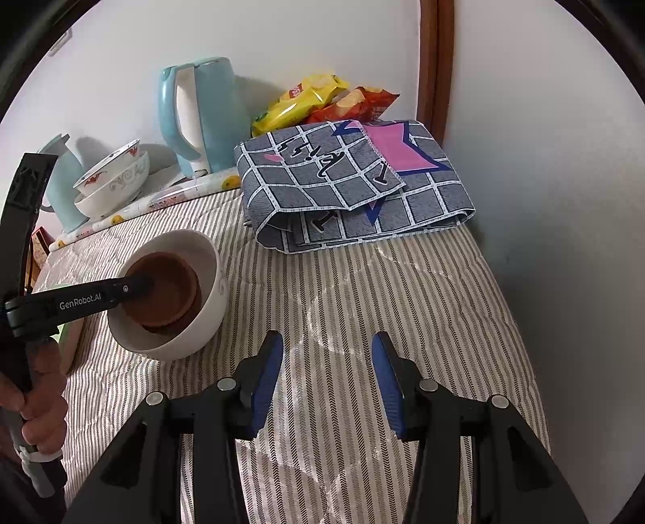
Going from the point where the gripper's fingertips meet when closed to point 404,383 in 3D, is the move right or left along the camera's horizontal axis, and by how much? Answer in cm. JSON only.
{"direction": "right", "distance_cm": 2.6}

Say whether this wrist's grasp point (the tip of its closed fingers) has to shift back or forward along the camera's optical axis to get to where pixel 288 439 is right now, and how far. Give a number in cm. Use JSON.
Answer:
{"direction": "forward", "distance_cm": 2.2}

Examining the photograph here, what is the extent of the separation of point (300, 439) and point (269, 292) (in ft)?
0.44

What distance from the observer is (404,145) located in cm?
27.6

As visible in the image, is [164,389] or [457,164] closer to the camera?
[164,389]

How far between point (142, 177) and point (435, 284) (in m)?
0.52

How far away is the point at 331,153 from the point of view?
282mm

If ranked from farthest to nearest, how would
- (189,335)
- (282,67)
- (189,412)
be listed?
(282,67)
(189,335)
(189,412)

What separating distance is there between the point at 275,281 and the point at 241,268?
44 millimetres

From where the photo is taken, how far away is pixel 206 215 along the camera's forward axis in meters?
0.31

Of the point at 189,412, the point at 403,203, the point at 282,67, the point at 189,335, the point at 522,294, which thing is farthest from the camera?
the point at 282,67

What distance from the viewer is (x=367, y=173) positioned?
0.896 ft

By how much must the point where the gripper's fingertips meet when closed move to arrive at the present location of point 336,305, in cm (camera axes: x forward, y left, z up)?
(8.9, -0.7, 0.9)

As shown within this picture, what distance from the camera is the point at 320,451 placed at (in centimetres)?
14.5

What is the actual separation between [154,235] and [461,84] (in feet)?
1.94

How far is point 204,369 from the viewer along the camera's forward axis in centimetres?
18.5

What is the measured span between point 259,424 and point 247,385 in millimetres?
14

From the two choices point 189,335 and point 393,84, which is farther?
point 393,84

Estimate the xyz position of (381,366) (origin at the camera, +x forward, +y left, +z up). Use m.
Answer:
(0.098, -0.023, -0.039)

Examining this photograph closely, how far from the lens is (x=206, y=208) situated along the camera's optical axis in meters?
0.32

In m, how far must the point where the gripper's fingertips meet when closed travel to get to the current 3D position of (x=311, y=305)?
0.09

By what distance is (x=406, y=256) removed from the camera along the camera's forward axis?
0.25 meters

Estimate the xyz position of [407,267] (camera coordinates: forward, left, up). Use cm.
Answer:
(24.2, -8.1, 0.7)

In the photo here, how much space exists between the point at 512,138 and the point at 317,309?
0.37m

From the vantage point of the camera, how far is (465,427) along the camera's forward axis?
62mm

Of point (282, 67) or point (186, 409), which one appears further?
point (282, 67)

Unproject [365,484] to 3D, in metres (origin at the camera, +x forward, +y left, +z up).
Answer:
(0.127, -0.027, -0.149)
